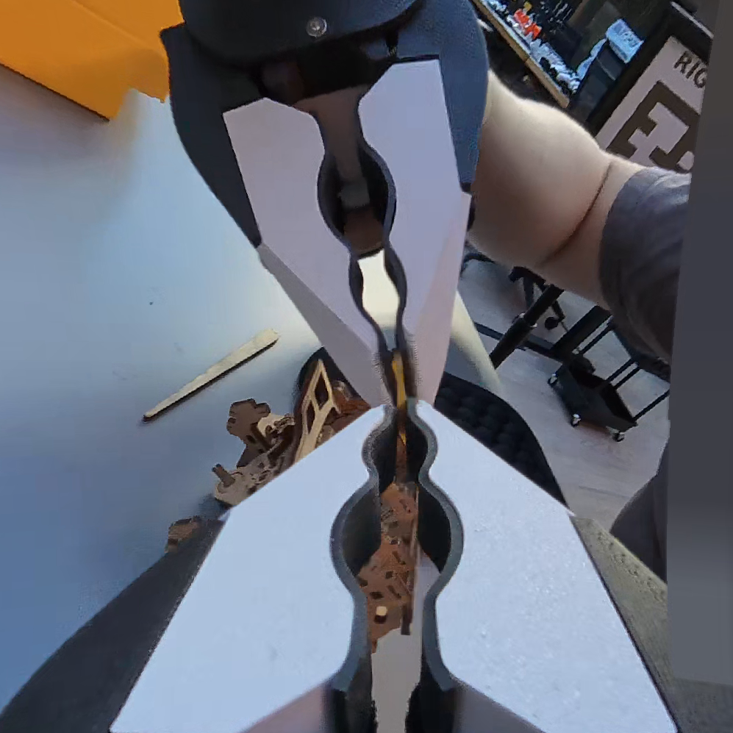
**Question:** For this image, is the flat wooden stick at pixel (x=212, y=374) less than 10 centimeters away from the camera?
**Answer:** No.

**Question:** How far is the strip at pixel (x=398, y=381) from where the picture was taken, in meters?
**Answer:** About 0.164 meters.

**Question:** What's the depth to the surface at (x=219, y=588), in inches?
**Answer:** About 3.2 inches.

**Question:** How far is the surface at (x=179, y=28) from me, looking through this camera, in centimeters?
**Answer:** About 19.6 centimeters.

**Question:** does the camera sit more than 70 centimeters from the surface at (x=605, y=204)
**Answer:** No.

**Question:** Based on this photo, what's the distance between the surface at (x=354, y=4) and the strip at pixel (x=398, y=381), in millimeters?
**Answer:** About 107 millimeters.

